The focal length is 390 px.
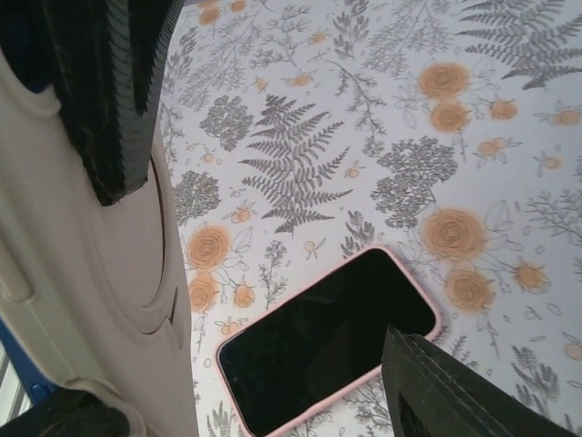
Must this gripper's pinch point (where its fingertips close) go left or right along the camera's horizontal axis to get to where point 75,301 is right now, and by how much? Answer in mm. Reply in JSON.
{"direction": "left", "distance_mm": 32}

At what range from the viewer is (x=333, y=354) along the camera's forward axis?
266mm

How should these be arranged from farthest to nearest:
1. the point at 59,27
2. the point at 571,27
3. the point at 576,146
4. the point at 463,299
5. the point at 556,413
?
the point at 571,27
the point at 576,146
the point at 463,299
the point at 556,413
the point at 59,27

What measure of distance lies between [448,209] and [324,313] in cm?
12.1

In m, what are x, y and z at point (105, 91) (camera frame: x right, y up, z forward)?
(-0.032, 0.022, 0.066)

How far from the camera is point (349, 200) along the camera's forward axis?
1.063 ft

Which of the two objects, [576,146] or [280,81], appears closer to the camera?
[576,146]

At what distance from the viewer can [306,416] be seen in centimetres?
25.9

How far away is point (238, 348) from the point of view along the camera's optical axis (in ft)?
0.942

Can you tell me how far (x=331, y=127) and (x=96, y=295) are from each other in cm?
31.6

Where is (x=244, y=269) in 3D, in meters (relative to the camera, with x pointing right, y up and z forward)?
(-0.039, -0.042, 0.321)

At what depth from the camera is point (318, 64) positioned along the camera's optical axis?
400 mm

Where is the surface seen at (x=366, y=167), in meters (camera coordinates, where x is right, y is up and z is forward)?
(0.063, 0.042, 0.333)

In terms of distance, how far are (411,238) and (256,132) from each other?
179 mm

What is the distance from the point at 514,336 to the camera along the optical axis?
9.97 inches

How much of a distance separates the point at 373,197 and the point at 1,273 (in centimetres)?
28.6

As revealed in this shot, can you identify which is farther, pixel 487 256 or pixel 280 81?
pixel 280 81

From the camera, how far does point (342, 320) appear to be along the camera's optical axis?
0.274 m

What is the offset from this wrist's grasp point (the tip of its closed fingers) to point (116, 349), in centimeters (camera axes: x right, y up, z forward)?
(-2.9, 1.0, -2.2)

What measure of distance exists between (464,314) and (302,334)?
0.109 meters

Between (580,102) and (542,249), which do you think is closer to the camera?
(542,249)

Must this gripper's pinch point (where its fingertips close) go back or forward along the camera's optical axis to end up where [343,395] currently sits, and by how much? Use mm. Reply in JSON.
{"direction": "forward", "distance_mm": 165}

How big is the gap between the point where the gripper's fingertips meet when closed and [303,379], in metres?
0.185

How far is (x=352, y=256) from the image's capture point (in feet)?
0.974

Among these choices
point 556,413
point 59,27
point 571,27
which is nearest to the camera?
point 59,27

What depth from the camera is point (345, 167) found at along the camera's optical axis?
338 millimetres

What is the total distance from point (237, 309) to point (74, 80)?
26.3cm
